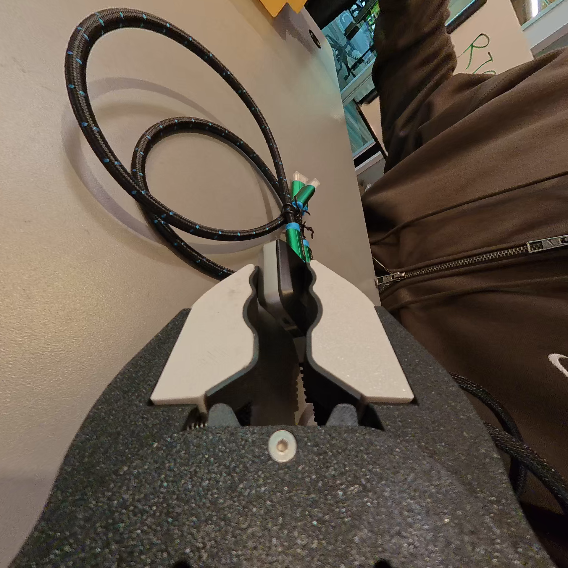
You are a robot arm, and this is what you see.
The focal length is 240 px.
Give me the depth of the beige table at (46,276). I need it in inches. 3.7
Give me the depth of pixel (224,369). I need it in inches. 2.8
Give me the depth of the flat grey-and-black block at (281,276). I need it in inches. 4.3
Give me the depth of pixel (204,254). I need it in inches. 5.8
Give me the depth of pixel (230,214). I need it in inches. 6.8
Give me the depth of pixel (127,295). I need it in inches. 4.4
